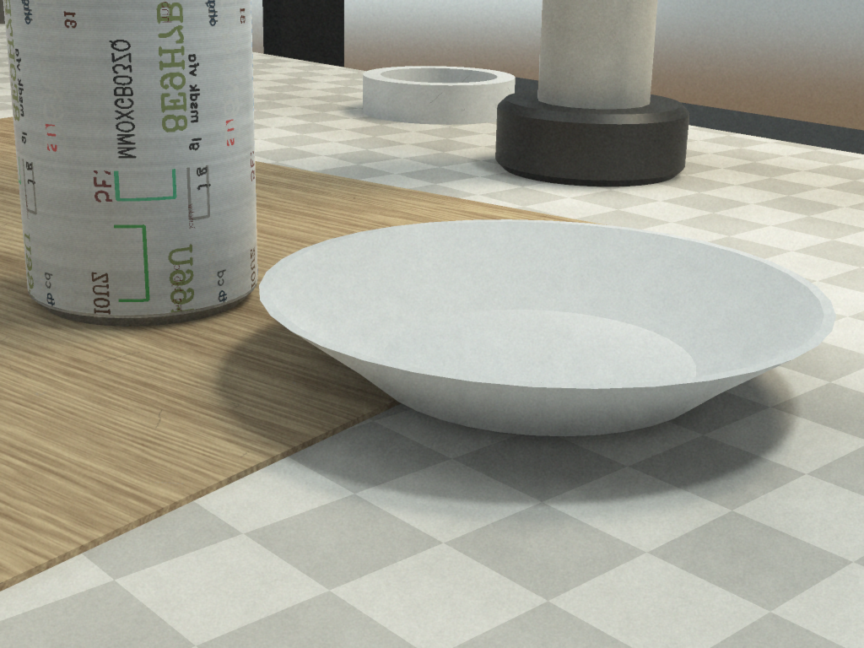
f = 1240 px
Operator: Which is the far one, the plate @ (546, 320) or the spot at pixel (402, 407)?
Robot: The plate @ (546, 320)
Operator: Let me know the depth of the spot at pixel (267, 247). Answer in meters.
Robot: 0.474 meters
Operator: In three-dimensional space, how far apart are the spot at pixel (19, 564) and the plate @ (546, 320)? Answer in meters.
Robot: 0.188 meters
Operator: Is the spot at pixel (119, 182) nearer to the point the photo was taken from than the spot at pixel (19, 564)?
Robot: No
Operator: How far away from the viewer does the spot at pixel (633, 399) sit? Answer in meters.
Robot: 0.282 meters
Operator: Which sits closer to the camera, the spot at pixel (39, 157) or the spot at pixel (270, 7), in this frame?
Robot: The spot at pixel (39, 157)
